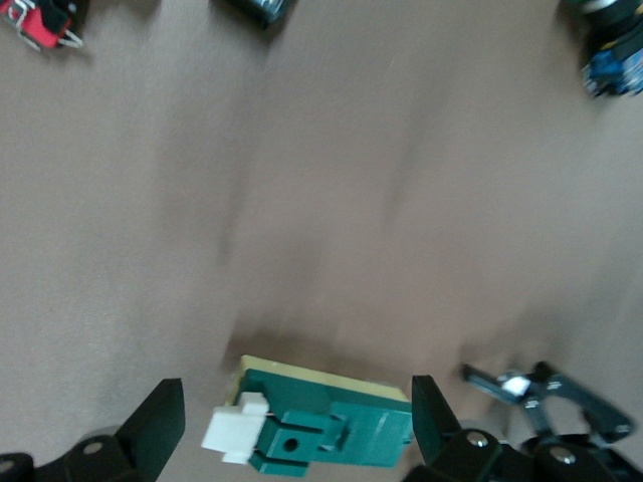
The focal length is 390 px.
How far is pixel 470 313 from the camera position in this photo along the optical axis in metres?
0.29

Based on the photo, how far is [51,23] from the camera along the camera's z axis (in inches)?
6.13

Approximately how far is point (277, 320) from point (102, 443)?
13.8 cm

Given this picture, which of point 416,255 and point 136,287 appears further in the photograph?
point 416,255

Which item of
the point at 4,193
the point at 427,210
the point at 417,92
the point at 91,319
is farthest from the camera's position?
the point at 427,210

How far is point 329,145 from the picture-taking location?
0.730 feet

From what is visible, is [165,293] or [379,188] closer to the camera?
[165,293]

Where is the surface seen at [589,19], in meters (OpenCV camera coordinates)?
(0.163, -0.137, 0.237)

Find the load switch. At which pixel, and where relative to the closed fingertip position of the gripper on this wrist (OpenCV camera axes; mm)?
(327, 429), offset (13, 46, 56)

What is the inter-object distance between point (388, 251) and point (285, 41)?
136 mm

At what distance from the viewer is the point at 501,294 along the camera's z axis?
0.955ft

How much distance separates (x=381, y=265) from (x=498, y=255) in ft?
0.31

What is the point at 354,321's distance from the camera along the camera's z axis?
25.7cm

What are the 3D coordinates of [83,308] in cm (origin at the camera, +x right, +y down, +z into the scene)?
(-12.7, 3.5, 20.4)

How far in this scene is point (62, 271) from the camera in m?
0.20

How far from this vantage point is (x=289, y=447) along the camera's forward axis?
21.3 centimetres

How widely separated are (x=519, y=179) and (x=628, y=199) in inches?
4.45

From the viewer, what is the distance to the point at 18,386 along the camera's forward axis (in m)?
0.20
